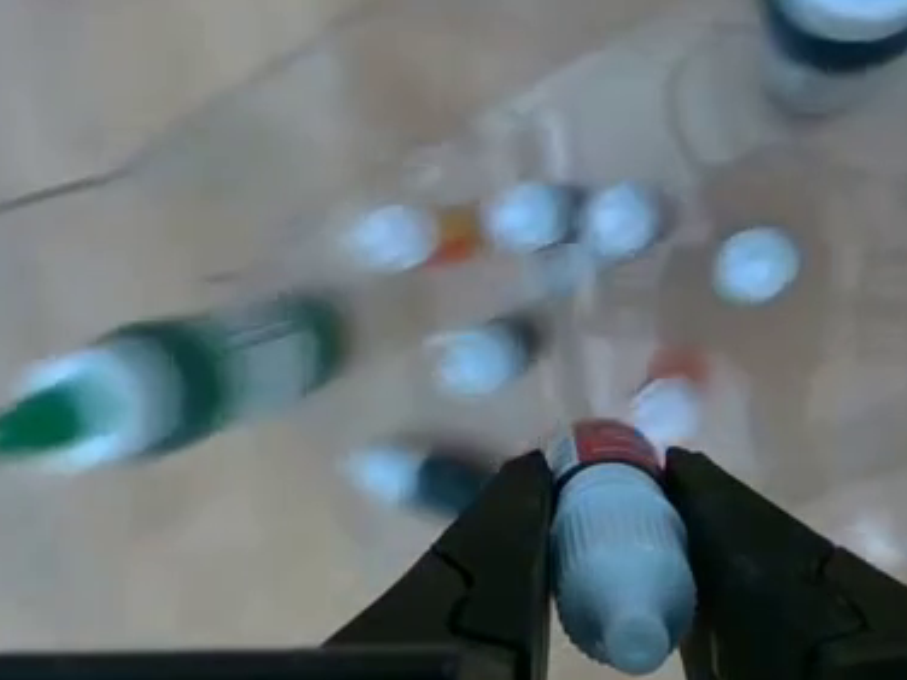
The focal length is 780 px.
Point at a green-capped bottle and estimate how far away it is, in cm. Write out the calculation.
Pixel: (172, 377)
Edge pixels: (130, 324), (172, 450)
Apparent size = sqrt((172 - 130)^2 + (450 - 324)^2) = 133 px
True size ≈ 3.2 cm
Distance = focal length * true size / apparent size = 780 * 3.2 / 133 = 18.8 cm
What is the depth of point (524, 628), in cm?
6.1
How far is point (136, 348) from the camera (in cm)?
18.2
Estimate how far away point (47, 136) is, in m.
0.288
